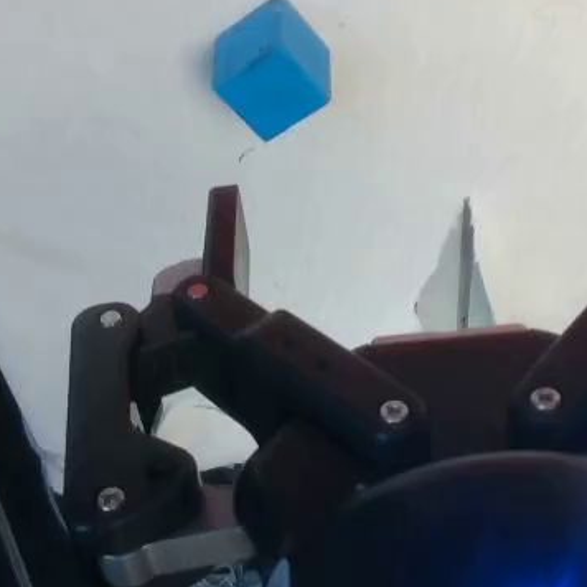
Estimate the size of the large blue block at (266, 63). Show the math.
Actual size: about 6.7 cm
Opposite edges: (237, 20), (304, 118)
Size in pixels = sqrt((304 - 237)^2 + (118 - 20)^2) = 119 px
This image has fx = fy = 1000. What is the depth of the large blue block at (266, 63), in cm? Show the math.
Distance = focal length * actual size / size in pixels = 1000 * 6.7 / 119 = 56.3 cm
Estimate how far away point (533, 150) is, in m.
0.653
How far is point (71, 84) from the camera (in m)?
0.619
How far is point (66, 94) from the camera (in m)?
0.624
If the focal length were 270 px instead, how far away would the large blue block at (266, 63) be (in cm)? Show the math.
Distance = focal length * actual size / size in pixels = 270 * 6.7 / 119 = 15.2 cm
